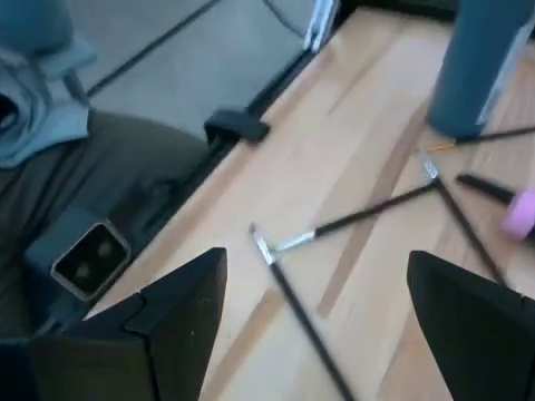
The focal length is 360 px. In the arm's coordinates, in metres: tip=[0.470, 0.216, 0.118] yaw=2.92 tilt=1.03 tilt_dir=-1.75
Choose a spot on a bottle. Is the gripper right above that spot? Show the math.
Bottle: pixel (496, 22)
Where the gripper would land: (318, 370)
Offset right in the picture: about 0.123 m
Offset up in the picture: about 0.179 m
Picture right, in the arm's axes = (cos(yaw), sin(yaw)) = (cos(2.92), sin(2.92)) = (-0.976, 0.220)
Picture up, in the arm's axes = (-sin(yaw), cos(yaw)) = (-0.220, -0.976)
Move = offset right * picture right + offset up * picture up = 0.123 * (-0.976, 0.220) + 0.179 * (-0.220, -0.976) = (-0.159, -0.148) m
New position = tip + move = (0.470, 0.216) + (-0.159, -0.148) = (0.311, 0.068) m
Distance to move = sqrt((-0.159)^2 + (-0.148)^2) = 0.217 m
Lined up (within 0.02 m)? 0.217 >= 0.02, so no
